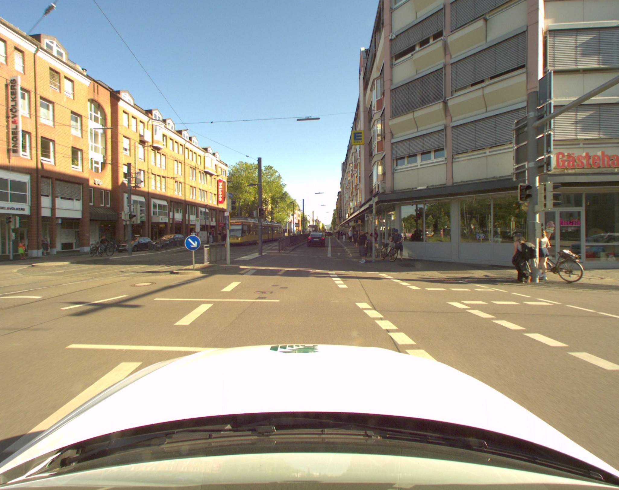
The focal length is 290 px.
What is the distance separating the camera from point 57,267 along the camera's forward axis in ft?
43.2

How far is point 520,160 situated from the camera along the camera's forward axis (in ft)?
37.0

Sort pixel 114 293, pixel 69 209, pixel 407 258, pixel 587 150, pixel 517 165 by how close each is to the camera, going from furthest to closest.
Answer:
pixel 69 209
pixel 407 258
pixel 587 150
pixel 517 165
pixel 114 293

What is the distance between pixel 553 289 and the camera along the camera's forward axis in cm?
884

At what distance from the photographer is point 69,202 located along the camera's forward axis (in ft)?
83.7

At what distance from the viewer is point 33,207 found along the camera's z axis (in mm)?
21952

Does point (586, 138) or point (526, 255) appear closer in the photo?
point (526, 255)

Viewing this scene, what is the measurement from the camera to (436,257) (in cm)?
1608

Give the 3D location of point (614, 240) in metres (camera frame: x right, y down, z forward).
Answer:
(12.82, -0.19, 13.28)

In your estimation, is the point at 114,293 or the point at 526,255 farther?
the point at 526,255

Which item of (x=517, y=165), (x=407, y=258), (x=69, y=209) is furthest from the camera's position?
(x=69, y=209)

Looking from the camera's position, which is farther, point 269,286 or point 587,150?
point 587,150

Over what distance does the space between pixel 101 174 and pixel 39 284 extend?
2742 cm

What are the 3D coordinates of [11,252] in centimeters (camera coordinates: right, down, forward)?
(-2538, 69, 2322)

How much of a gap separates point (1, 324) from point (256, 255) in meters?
14.6

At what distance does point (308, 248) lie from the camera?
27.0 metres

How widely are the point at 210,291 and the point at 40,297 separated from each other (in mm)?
4057

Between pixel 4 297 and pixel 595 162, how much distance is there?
762 inches

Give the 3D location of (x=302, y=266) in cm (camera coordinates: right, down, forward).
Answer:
(-35, 97, 1344)

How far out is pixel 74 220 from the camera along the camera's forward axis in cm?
2921

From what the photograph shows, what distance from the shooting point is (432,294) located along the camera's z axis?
25.6 feet

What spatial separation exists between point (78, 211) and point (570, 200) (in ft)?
125

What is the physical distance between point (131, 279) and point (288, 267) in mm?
6132
